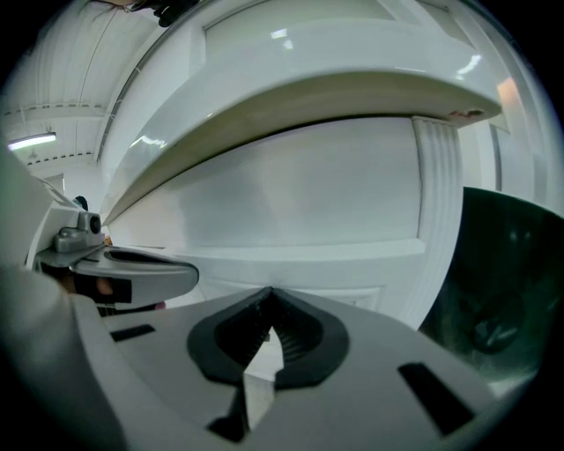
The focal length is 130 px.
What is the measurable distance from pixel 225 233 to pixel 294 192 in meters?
0.079

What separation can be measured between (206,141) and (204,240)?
0.345 ft

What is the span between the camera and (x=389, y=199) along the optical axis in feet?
0.275

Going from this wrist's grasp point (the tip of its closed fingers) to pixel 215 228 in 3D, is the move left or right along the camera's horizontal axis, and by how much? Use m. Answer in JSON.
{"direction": "left", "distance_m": 0.058}

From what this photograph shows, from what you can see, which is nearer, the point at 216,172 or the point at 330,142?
the point at 330,142

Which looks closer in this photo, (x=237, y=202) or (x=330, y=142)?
(x=330, y=142)

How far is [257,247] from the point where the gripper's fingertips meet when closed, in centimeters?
3.7

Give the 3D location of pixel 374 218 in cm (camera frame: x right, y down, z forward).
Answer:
(7.6, -0.5, 9.2)

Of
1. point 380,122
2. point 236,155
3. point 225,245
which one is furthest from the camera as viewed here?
point 225,245

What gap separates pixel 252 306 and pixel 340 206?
9.6 centimetres

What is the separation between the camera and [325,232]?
10.4cm

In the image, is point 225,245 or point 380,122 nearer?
point 380,122

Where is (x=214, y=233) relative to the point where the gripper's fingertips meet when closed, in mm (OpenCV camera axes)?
(-60, -43, 27)

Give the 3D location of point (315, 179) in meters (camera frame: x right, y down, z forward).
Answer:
(0.029, -0.035, 0.097)

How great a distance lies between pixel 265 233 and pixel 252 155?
0.226 ft

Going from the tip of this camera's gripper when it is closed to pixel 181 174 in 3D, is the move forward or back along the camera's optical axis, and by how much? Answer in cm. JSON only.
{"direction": "forward", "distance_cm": 2.5}

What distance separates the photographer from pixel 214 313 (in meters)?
0.064

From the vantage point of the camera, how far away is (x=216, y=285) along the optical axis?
4.93 inches

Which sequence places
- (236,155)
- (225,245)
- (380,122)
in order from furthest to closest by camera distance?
(225,245)
(236,155)
(380,122)

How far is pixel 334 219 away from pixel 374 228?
35mm

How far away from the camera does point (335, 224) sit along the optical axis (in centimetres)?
10.1

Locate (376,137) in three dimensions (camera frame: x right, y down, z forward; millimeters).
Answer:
(72, -63, 73)

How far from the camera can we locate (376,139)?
0.074 metres

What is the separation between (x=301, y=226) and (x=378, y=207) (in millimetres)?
63

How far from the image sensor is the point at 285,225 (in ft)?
0.364

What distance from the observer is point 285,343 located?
8.3 centimetres

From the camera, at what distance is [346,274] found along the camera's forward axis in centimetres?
9.2
